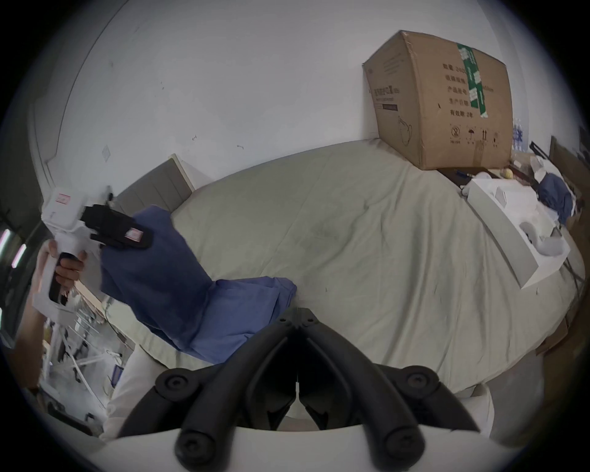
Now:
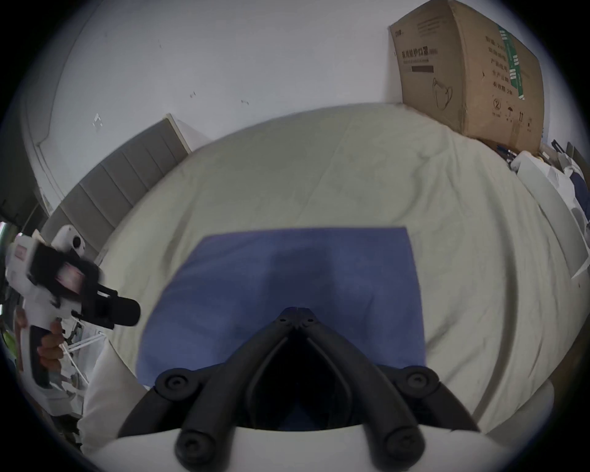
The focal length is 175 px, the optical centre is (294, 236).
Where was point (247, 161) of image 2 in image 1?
[241, 211]
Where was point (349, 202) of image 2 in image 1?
[300, 250]
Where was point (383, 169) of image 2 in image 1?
[330, 221]
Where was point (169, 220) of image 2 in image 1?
hidden
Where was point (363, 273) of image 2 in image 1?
[296, 294]
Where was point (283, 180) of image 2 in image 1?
[263, 232]
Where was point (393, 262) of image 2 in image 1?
[314, 288]
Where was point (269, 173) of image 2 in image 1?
[255, 225]
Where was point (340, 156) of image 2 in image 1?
[304, 210]
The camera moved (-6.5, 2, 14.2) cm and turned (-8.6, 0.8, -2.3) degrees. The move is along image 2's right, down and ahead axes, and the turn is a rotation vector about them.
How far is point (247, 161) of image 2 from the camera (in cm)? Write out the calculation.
Match in image 1: (241, 211)
Lens distortion: too large to triangulate
Depth by eye ~ 43.9 cm
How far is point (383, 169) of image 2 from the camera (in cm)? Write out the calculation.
Match in image 1: (330, 221)
Lens distortion: too large to triangulate
Depth by eye ~ 25.1 cm
